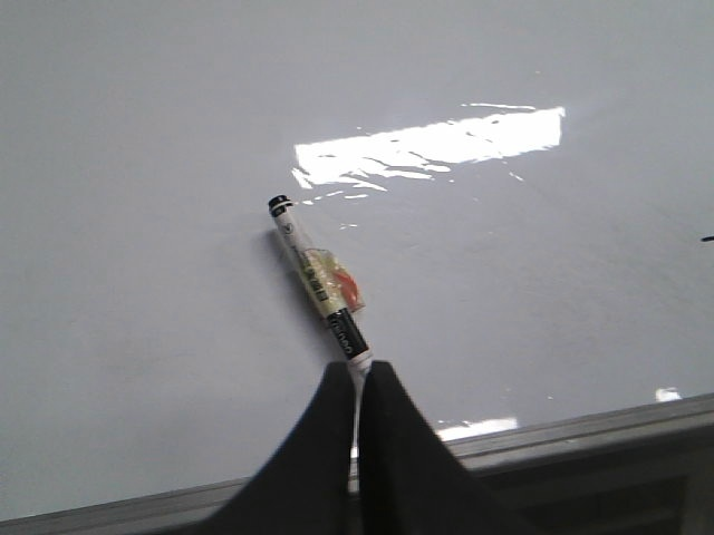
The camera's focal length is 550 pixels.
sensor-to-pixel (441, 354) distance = 0.338 m.
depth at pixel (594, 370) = 0.347 m.
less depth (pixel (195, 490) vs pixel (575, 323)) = Pixel (195, 490).
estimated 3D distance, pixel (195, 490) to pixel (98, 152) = 0.217 m.
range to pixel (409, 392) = 0.328 m.
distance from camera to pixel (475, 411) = 0.329 m.
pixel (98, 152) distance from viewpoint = 0.359 m.
